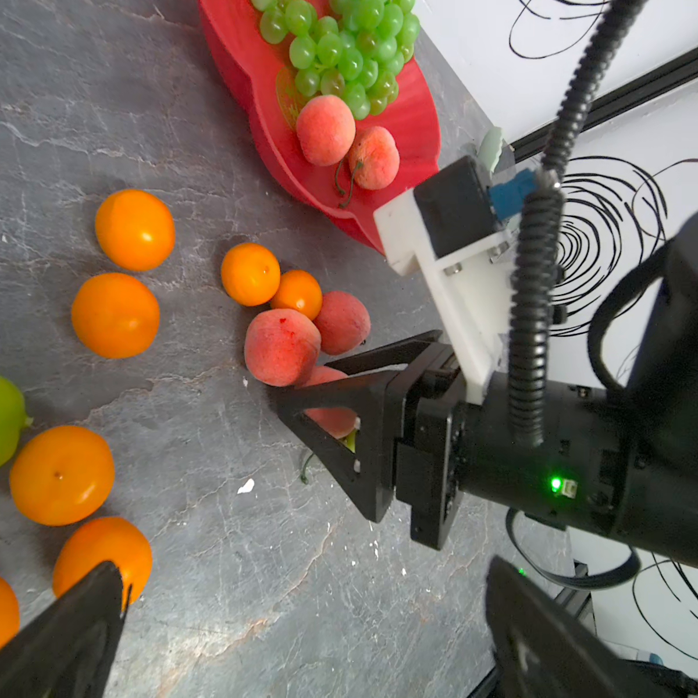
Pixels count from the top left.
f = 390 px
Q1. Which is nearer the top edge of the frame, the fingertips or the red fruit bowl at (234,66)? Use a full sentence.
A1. The red fruit bowl at (234,66) is nearer the top of the frame than the fingertips.

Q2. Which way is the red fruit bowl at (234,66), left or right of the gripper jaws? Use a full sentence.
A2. In this image, the red fruit bowl at (234,66) sits on the gripper's left.

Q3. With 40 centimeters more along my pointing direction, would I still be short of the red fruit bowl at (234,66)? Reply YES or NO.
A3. NO

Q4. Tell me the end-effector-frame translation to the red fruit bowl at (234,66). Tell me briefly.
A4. Move 3.5 centimeters left, 12.0 centimeters up and 17.2 centimeters forward.

